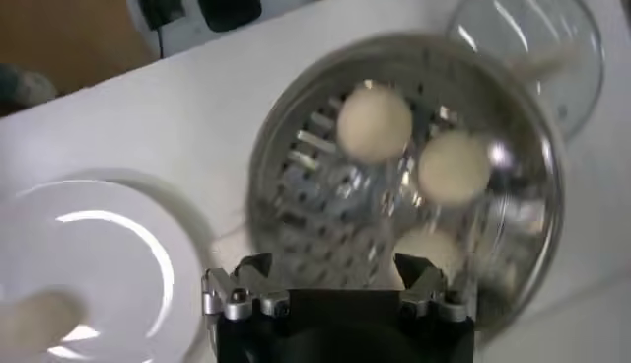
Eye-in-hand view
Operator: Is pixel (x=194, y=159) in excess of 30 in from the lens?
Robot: No.
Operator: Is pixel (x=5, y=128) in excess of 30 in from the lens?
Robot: No.
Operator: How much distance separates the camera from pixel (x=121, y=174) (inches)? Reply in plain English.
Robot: About 18.2 in.
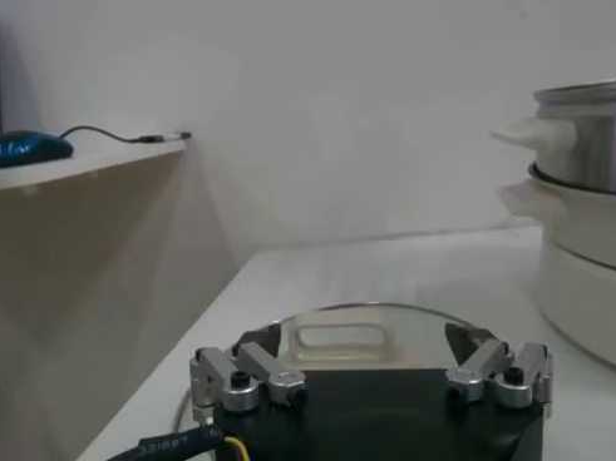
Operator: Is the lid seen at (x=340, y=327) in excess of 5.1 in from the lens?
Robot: Yes.
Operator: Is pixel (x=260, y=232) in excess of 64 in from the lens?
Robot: No.
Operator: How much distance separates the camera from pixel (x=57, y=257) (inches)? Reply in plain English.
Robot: About 32.6 in.
